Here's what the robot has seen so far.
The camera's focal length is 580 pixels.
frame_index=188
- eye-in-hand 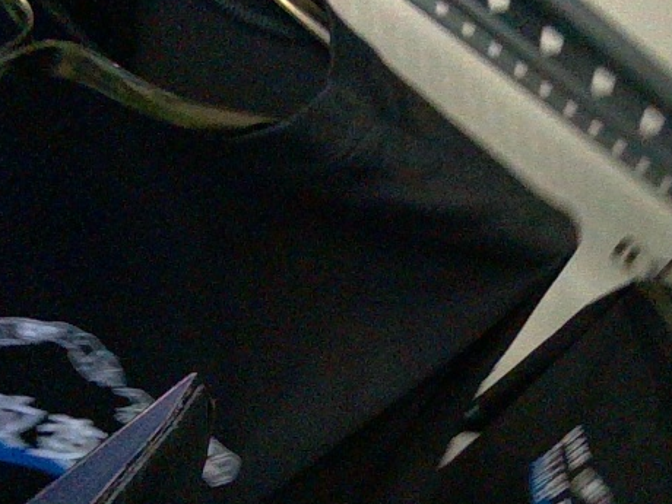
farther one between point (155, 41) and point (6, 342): point (6, 342)
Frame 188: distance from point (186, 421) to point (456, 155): 138 mm
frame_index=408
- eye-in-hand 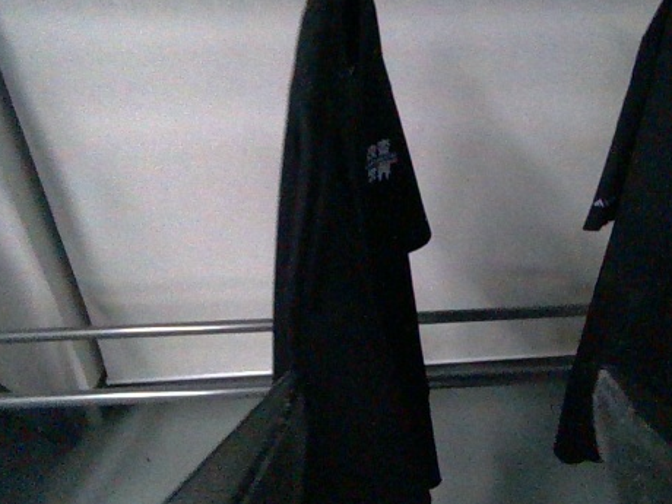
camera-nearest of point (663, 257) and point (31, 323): point (663, 257)
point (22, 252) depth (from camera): 1338 mm
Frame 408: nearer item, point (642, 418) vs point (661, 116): point (642, 418)
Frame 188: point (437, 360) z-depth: 243 mm
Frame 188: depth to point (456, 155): 199 mm
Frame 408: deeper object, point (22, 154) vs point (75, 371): point (75, 371)
